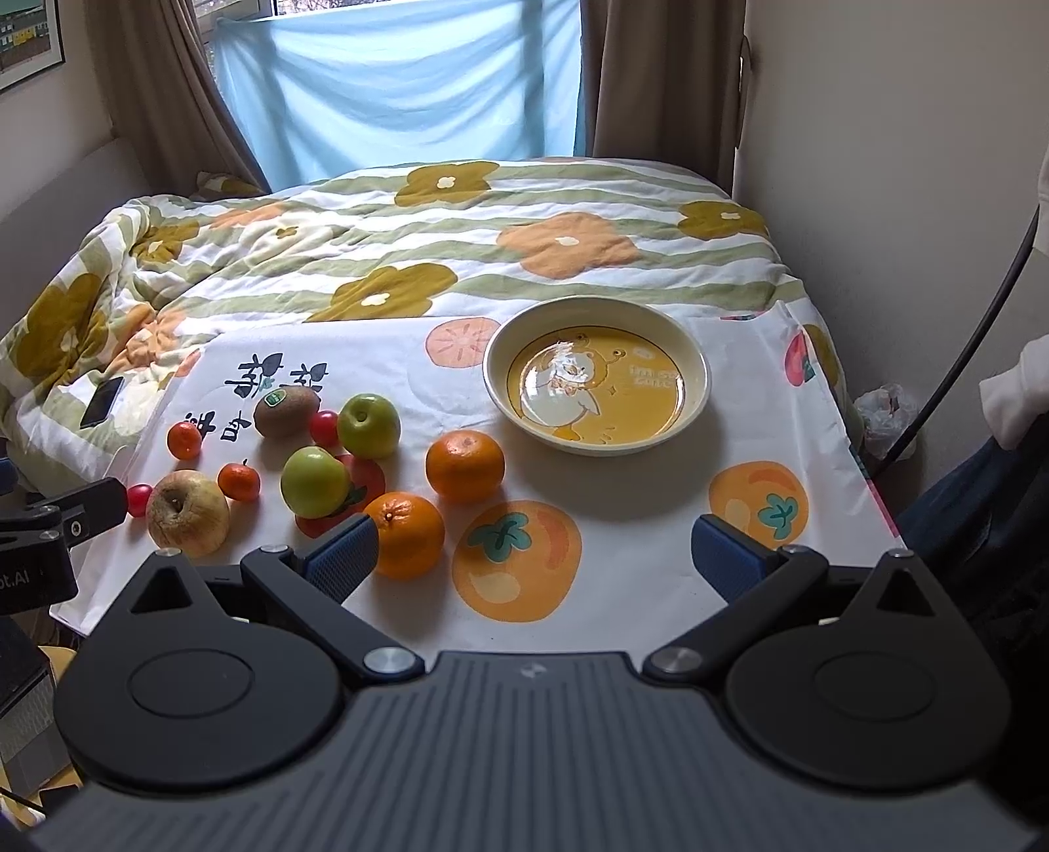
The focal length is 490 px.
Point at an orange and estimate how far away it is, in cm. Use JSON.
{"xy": [404, 536], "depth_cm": 29.5}
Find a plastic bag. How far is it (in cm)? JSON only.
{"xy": [886, 406], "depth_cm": 75.2}
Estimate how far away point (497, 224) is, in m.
1.041
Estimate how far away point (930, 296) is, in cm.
65.2
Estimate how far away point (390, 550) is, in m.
0.293
